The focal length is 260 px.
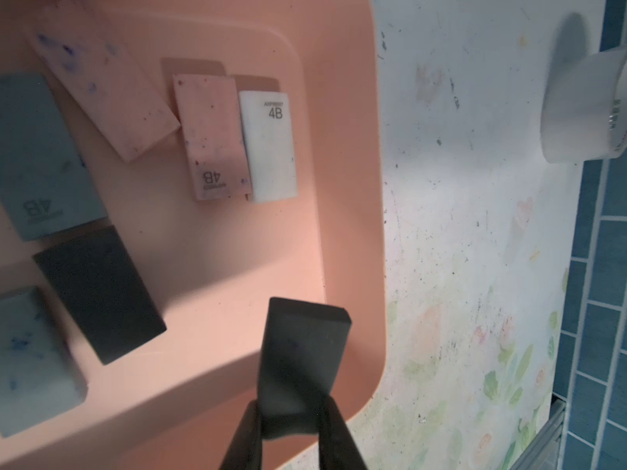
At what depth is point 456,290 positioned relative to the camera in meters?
0.25

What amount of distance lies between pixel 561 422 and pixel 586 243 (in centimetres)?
33.6

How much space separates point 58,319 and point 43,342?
0.01 metres

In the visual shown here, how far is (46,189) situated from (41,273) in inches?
1.18

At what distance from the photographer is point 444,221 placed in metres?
0.23

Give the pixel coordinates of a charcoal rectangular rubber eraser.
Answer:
[303, 346]

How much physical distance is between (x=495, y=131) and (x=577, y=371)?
49.8 centimetres

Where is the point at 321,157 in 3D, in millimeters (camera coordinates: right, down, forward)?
(3, -37, 139)

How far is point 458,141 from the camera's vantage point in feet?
0.72

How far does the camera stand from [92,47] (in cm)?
8.1

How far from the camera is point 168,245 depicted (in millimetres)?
106

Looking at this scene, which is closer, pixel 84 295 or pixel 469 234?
pixel 84 295

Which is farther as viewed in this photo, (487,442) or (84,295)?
(487,442)

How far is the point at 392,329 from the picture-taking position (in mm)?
206

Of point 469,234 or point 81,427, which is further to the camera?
point 469,234

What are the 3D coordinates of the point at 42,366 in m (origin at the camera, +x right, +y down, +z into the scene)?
(-0.093, 0.042, 0.079)

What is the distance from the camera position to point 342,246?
0.463 ft

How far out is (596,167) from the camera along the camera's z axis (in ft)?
1.36
